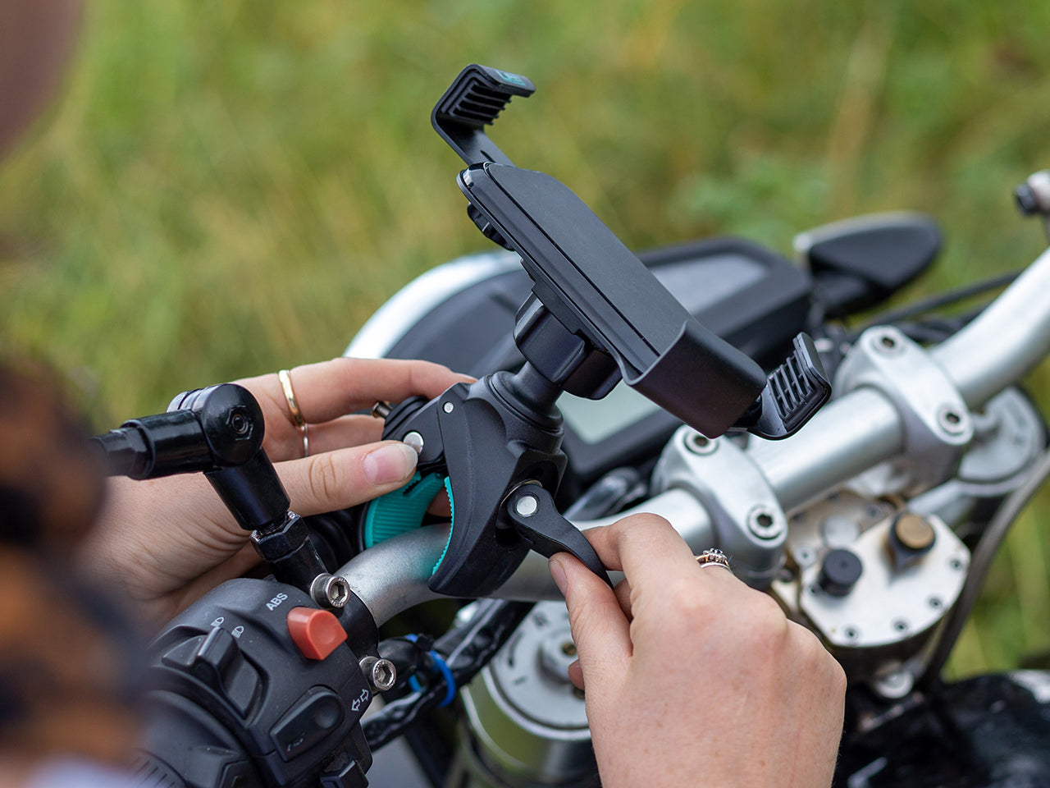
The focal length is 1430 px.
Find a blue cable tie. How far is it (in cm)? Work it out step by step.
Location: (443, 672)
Edge pixels: (408, 634), (452, 701)
Size in the image = √((452 - 408)² + (701 - 634)²) = 80 px
True size ≈ 2.7 cm
Distance = focal length × true size / size in the image = 1430 × 2.7 / 80 = 48.3 cm
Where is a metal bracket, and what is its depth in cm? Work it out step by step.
Location: (915, 408)
Edge pixels: (877, 328), (940, 481)
Size in the image = √((940 - 877)² + (481 - 328)²) = 165 px
True size ≈ 6.2 cm
Distance = focal length × true size / size in the image = 1430 × 6.2 / 165 = 53.7 cm
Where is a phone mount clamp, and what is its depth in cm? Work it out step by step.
Location: (562, 355)
Edge pixels: (490, 591), (532, 86)
Size in the image = √((532 - 490)² + (591 - 86)²) = 507 px
True size ≈ 15.5 cm
Distance = focal length × true size / size in the image = 1430 × 15.5 / 507 = 43.7 cm
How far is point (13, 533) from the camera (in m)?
0.322
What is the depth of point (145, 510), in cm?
49.9
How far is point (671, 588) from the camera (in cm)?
42.7
